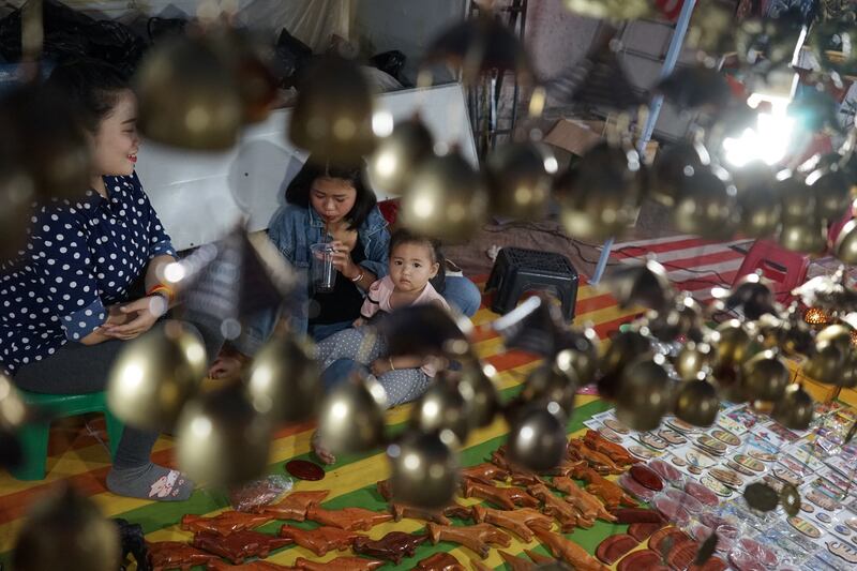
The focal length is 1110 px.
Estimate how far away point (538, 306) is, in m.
1.431
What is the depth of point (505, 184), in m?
1.306
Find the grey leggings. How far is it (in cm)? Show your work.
Location: (93, 378)
Opposite edges: (16, 374), (213, 359)
Size in pixels = √((213 − 16)² + (374 − 359)²) = 198 px
Actual size ≈ 40.2 cm
Distance from the camera = focal length × actual size ÷ size in pixels = 1110 × 40.2 ÷ 198 = 225.4 cm
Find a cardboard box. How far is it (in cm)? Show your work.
Location: (585, 137)
Opposite edges: (547, 133), (657, 148)
Size in pixels = √((657 − 547)² + (148 − 133)²) = 111 px
Actual size ≈ 47.8 cm
Distance from the camera = focal length × actual size ÷ size in pixels = 1110 × 47.8 ÷ 111 = 478.0 cm
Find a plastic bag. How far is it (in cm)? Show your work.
Location: (259, 493)
Opposite edges: (229, 502), (292, 481)
Size in pixels = √((292 − 229)² + (502 − 481)²) = 66 px
Actual size ≈ 14.2 cm
Distance from the camera = focal length × actual size ÷ size in pixels = 1110 × 14.2 ÷ 66 = 238.8 cm
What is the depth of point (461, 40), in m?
1.279
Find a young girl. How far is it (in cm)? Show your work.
Location: (388, 299)
Opposite edges: (330, 460), (420, 237)
Size in pixels = √((420 − 330)² + (460 − 237)²) = 240 px
Actual size ≈ 58.1 cm
Distance from the camera = focal length × actual size ÷ size in pixels = 1110 × 58.1 ÷ 240 = 268.7 cm
